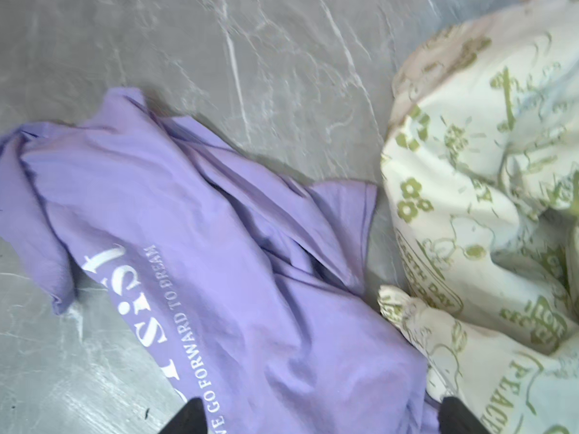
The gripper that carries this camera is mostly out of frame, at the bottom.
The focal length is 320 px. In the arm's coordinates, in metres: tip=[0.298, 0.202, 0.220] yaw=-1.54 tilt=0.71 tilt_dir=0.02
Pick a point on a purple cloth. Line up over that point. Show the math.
Purple cloth: pixel (226, 255)
Going straight down, the gripper lands at: (316, 350)
Gap right in the image ≈ -0.079 m
Gap up in the image ≈ 0.074 m
Image right, in the arm's axes = (cos(yaw), sin(yaw)) = (cos(-1.54), sin(-1.54)) = (0.031, -1.000)
Image up, in the arm's axes = (-sin(yaw), cos(yaw)) = (1.000, 0.031)
Move = gap right * image right + gap up * image up = -0.079 * (0.031, -1.000) + 0.074 * (1.000, 0.031) = (0.072, 0.081) m
Target = tip + move = (0.298, 0.202) + (0.072, 0.081) = (0.370, 0.283) m
Length of the move = sqrt(0.072^2 + 0.081^2) = 0.108 m
Lined up already (within 0.02 m)? 0.108 >= 0.02, so no
